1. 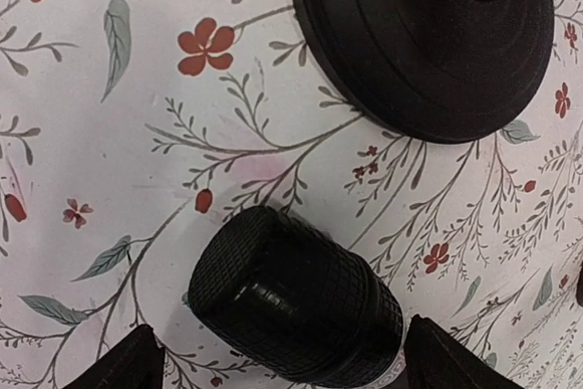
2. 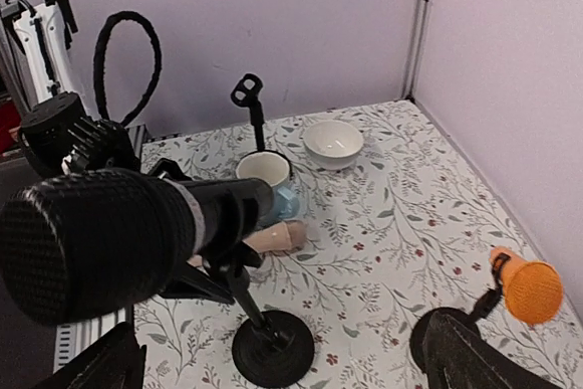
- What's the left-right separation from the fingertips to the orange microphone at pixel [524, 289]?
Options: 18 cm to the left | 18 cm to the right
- 18 cm to the right
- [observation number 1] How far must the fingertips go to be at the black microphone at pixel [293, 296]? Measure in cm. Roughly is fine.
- 3 cm
